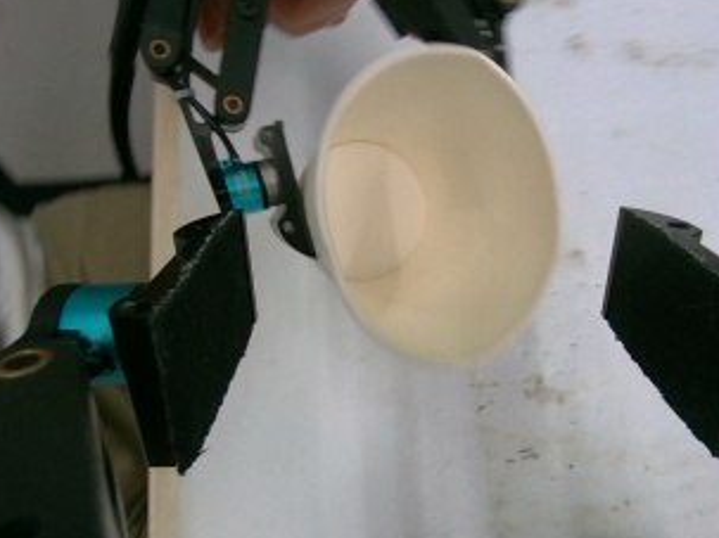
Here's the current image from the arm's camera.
Who's closer to the camera, the spot at pixel column 433, row 368 or the spot at pixel column 219, row 266?
Answer:
the spot at pixel column 219, row 266
Who's closer to the camera, the spot at pixel column 518, row 494 or the spot at pixel column 65, row 451?
Answer:
the spot at pixel column 65, row 451
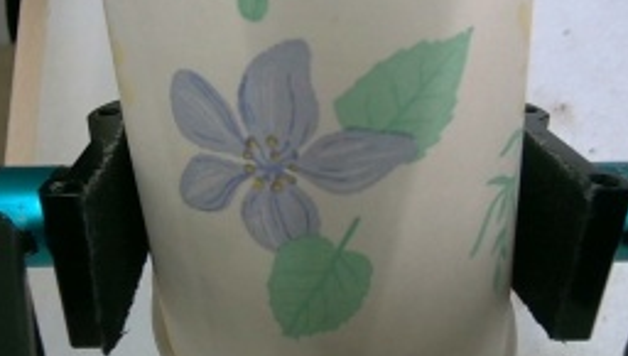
Who's closer to the camera, the spot at pixel column 614, row 273 or the spot at pixel column 396, row 234?
Answer:
the spot at pixel column 396, row 234
